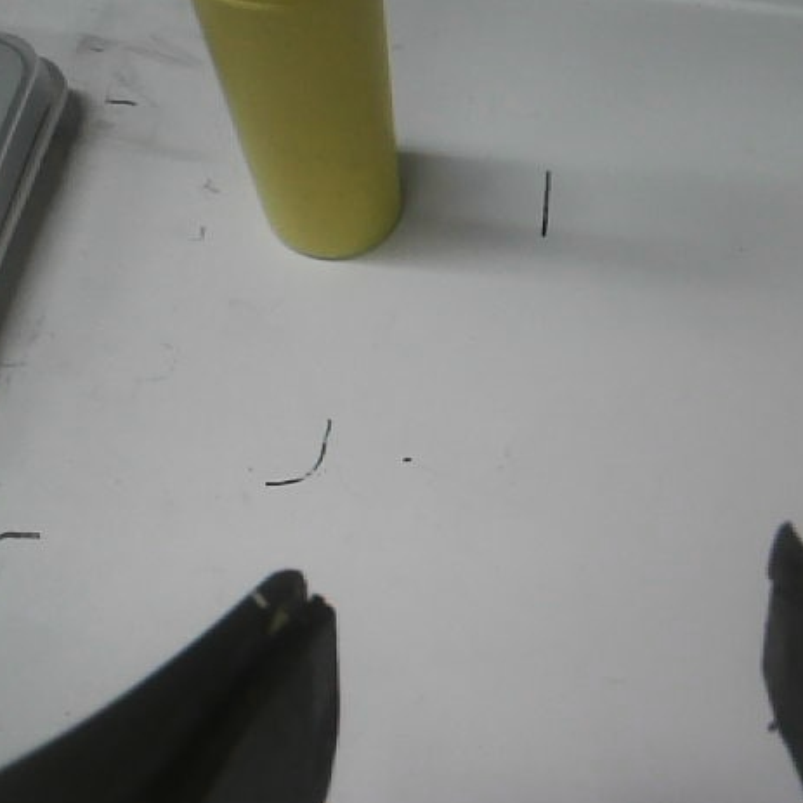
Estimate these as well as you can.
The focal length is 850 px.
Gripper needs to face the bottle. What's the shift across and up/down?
In the plane normal to the approach direction, the tool must move to align with the bottle by 3.1 inches to the left and 2.9 inches up.
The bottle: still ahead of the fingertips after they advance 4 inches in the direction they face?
yes
